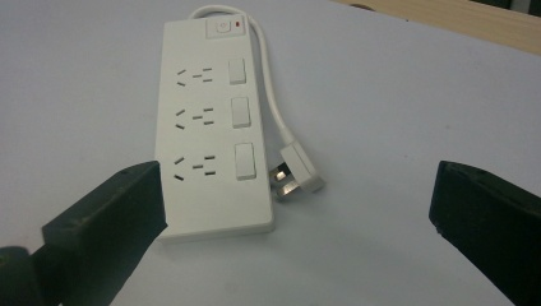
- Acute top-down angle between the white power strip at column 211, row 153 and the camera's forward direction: 3 deg
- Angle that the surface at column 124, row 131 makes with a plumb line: 90 deg
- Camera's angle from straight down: 25 deg
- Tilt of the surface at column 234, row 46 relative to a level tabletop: 2 deg
